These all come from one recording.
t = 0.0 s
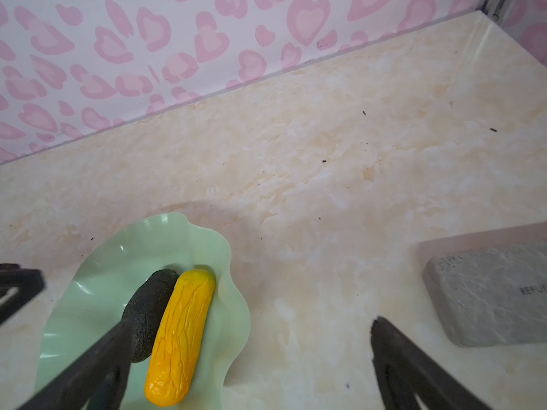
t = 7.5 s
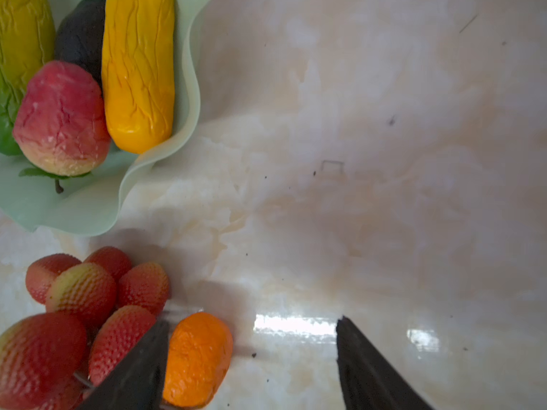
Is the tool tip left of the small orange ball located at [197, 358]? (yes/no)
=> no
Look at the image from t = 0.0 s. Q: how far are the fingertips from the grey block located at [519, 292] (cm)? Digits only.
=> 22.9
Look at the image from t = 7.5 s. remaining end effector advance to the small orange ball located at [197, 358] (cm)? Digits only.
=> 2.4
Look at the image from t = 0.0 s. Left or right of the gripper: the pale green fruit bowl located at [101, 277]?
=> left
